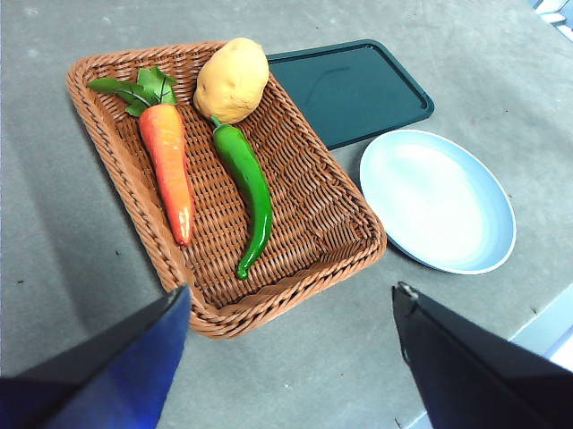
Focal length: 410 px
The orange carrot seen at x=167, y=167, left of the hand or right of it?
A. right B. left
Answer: B. left
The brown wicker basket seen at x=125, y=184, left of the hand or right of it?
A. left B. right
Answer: A. left
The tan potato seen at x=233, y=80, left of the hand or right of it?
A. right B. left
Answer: B. left
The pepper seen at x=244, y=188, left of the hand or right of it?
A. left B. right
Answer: A. left
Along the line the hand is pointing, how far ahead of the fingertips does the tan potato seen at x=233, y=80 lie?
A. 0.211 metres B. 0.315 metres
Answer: B. 0.315 metres
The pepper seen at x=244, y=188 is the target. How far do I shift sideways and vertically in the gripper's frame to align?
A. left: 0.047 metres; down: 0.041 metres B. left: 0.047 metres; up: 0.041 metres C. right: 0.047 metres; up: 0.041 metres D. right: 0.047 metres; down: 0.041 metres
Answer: A. left: 0.047 metres; down: 0.041 metres
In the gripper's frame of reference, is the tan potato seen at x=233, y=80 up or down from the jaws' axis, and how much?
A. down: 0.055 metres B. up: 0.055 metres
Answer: B. up: 0.055 metres
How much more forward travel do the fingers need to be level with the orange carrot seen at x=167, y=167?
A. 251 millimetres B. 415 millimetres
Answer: A. 251 millimetres
